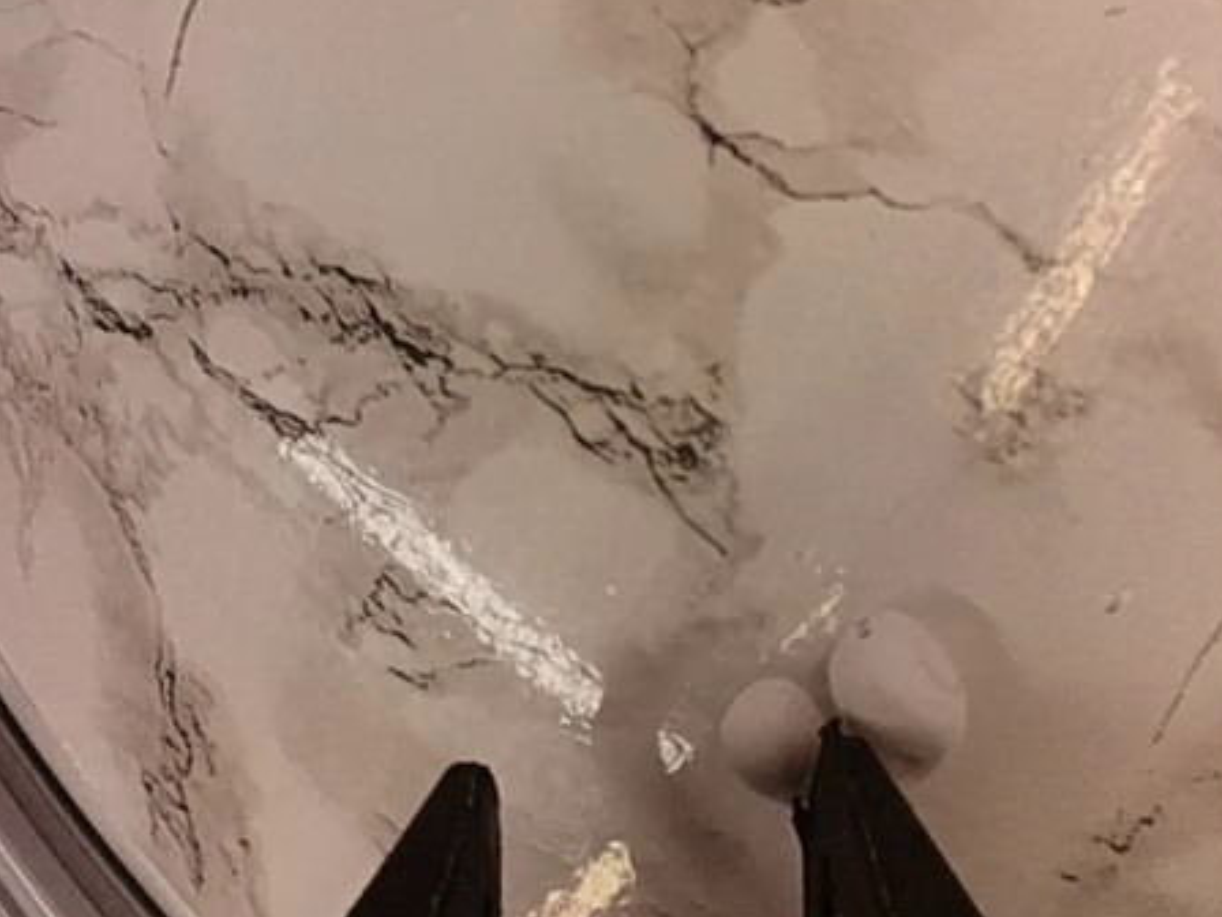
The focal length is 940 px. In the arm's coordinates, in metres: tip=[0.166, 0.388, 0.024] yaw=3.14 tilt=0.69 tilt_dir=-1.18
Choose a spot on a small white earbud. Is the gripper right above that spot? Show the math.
Small white earbud: pixel (893, 683)
Spot straight below the gripper: (675, 760)
Gap right in the image: about 0.027 m
Gap up in the image: about 0.010 m
Image right, in the arm's axes = (cos(yaw), sin(yaw)) = (cos(3.14), sin(3.14)) = (-1.000, 0.002)
Image up, in the arm's axes = (-sin(yaw), cos(yaw)) = (-0.002, -1.000)
Move = gap right * image right + gap up * image up = 0.027 * (-1.000, 0.002) + 0.010 * (-0.002, -1.000) = (-0.027, -0.010) m
Target = tip + move = (0.166, 0.388) + (-0.027, -0.010) = (0.139, 0.378) m
Length of the move = sqrt((-0.027)^2 + (-0.010)^2) = 0.029 m
Lined up (within 0.02 m)? 0.029 >= 0.02, so no
